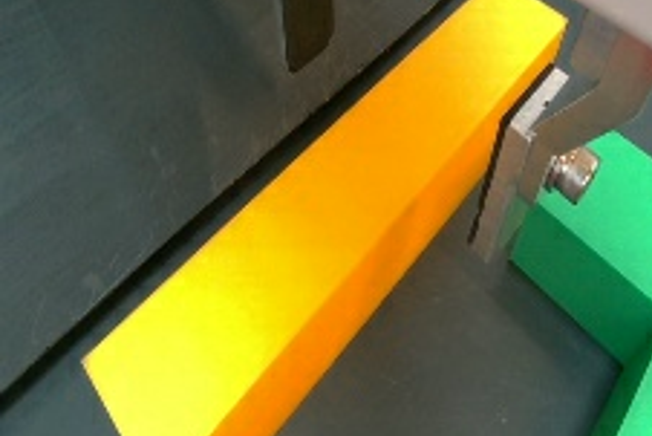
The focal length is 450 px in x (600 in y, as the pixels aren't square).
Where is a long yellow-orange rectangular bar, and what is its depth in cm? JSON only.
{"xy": [206, 371], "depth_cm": 12.0}
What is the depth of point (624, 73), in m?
0.09
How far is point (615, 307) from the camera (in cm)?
15.2
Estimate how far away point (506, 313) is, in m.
0.17
